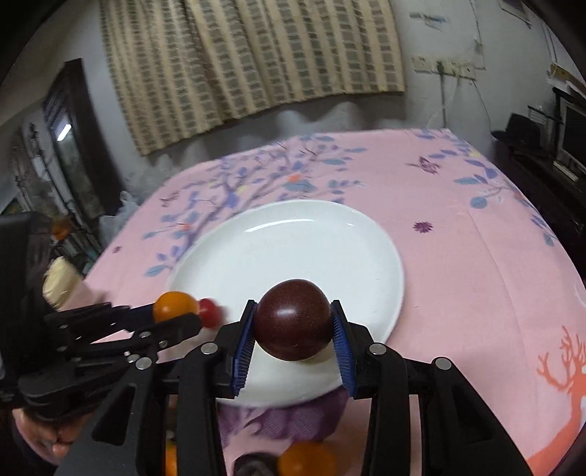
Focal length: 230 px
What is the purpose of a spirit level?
A spirit level is used to check whether a surface is horizontal or vertical.
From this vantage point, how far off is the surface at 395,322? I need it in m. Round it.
0.15 m
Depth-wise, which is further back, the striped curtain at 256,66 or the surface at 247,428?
the striped curtain at 256,66
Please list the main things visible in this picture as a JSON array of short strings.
["black gripper", "dark red round object", "white plate", "pink patterned tablecloth", "orange round objects", "curtain"]
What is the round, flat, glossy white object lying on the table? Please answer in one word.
Plate
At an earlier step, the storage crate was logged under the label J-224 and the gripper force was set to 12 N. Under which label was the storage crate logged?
The storage crate was logged under the label J-224.
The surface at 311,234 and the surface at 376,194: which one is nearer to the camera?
the surface at 311,234
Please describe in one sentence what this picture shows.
A black gripper holds a shiny, dark red, round object above a white plate on a table with a pink patterned cloth, with a curtain in the background.
